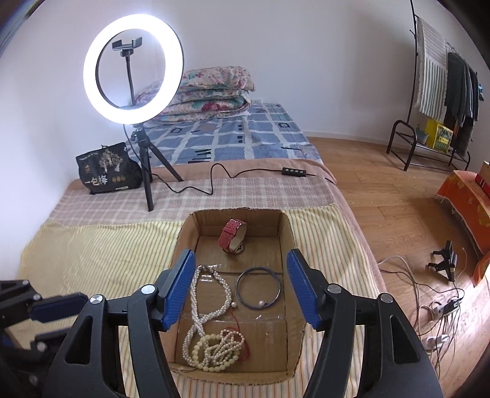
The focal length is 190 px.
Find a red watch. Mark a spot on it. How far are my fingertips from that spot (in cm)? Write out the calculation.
Where the fingertips would meet: pixel (242, 255), depth: about 12.9 cm
Red watch: pixel (230, 241), depth: about 28.5 cm
Forward = object depth - fingertip depth = 28.5 - 12.9 = 15.6 cm
Right of the fingertips: about -1.7 cm
Down from the fingertips: about 2.1 cm
Straight-line distance = sqrt(forward^2 + right^2 + down^2) = sqrt(15.6^2 + (-1.7)^2 + 2.1^2) = 15.8 cm
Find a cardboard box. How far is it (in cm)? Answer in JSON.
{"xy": [273, 332], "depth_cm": 21.2}
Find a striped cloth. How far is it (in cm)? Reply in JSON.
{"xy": [109, 260], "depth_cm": 31.3}
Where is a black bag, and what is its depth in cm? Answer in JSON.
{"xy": [107, 169], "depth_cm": 46.7}
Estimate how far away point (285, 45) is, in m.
1.06
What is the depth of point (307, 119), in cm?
148.4
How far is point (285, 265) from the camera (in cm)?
28.4
